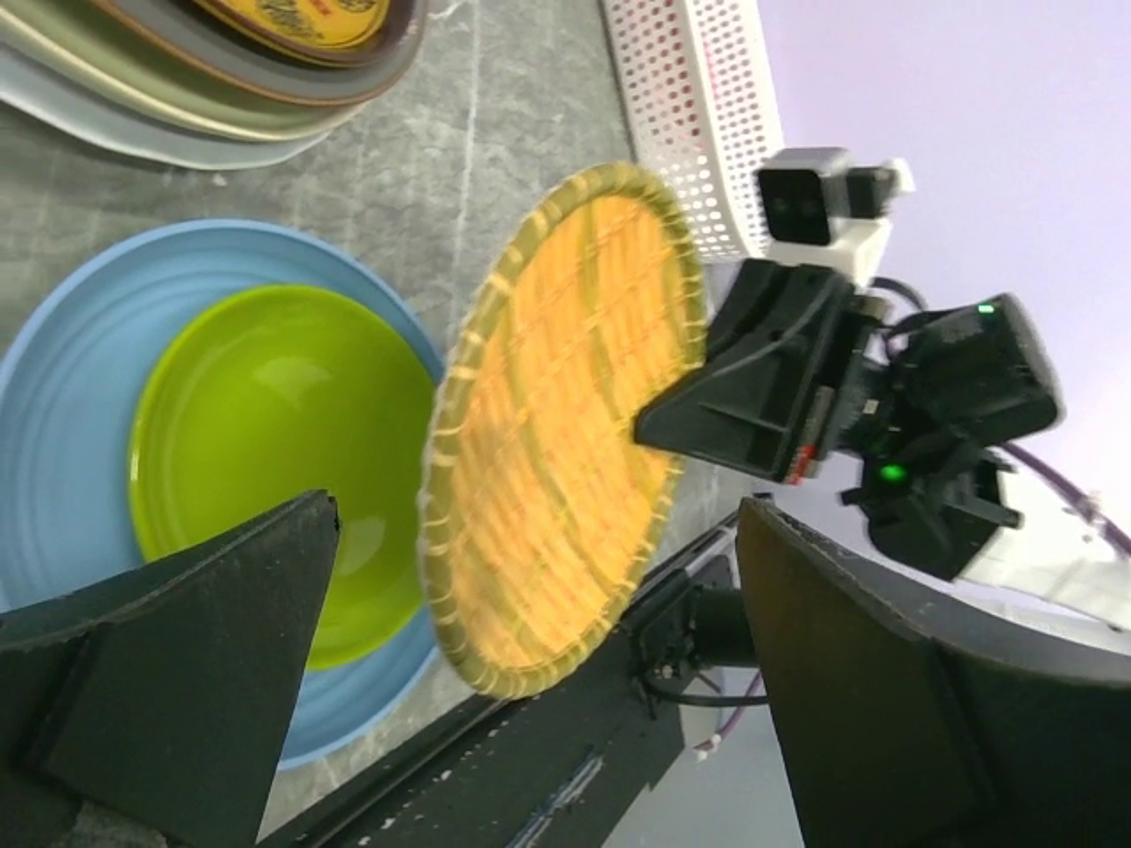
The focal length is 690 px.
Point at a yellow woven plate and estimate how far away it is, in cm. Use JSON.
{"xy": [543, 504], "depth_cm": 23.4}
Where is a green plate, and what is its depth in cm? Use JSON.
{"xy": [288, 393], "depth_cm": 27.9}
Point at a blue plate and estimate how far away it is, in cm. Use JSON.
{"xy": [76, 366], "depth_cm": 21.7}
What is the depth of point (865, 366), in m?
0.342
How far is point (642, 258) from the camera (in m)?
0.241
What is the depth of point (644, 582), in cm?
54.4
